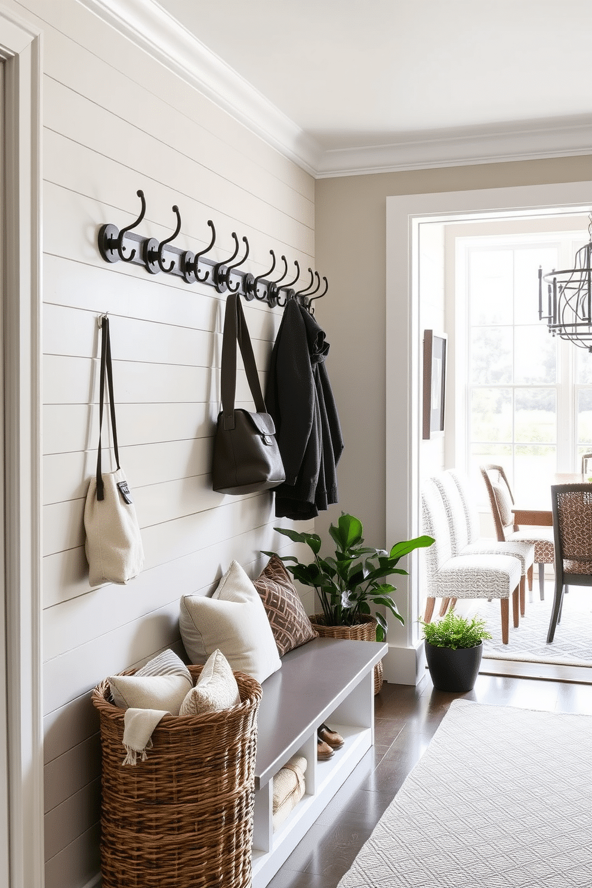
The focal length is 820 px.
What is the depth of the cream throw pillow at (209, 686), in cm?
204.7
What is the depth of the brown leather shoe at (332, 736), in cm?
293.9
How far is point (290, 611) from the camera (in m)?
3.074
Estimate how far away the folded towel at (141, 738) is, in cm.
186.1
